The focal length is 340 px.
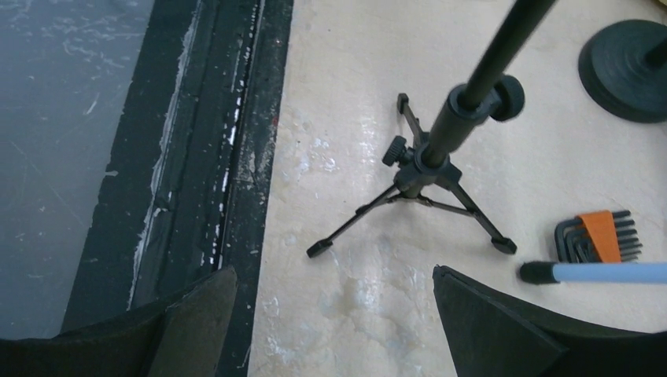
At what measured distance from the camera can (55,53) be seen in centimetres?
34.4

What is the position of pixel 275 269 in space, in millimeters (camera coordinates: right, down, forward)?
(-54, 65, 289)

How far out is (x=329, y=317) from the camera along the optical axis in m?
0.277

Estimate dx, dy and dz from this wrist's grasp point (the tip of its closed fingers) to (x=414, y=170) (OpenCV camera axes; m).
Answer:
(0.050, -0.050, 0.069)

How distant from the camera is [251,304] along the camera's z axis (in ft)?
0.926

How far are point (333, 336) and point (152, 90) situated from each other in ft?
0.937

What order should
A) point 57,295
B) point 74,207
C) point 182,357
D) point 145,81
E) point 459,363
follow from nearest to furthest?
point 182,357, point 459,363, point 57,295, point 74,207, point 145,81

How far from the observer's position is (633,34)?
33.0cm

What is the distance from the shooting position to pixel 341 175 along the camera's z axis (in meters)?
0.311

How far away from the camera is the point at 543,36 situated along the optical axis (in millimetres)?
351

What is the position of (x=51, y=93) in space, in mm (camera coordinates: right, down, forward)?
(-282, -97, 330)

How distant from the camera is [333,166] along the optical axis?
314 millimetres

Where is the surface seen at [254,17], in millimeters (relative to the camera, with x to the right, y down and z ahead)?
(-91, -188, 363)

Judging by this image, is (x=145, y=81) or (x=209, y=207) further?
(x=145, y=81)

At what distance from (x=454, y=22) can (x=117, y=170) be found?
364 millimetres

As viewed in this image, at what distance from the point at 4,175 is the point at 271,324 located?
0.920 ft

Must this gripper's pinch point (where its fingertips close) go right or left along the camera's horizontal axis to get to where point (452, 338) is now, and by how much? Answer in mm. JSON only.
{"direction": "right", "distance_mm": 43}

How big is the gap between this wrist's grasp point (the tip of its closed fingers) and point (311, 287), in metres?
0.146

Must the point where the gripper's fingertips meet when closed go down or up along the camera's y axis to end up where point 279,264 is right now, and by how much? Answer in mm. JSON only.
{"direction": "down", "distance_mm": 25}

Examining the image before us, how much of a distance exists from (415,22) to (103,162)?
33.8cm

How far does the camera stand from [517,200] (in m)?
0.302

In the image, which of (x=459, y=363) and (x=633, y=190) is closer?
(x=459, y=363)

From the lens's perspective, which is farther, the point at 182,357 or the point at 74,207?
the point at 74,207

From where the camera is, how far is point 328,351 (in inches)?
10.62

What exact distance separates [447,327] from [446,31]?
0.324 m

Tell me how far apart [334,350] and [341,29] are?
31.0 centimetres

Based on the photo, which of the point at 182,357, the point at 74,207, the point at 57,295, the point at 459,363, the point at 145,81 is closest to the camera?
the point at 182,357
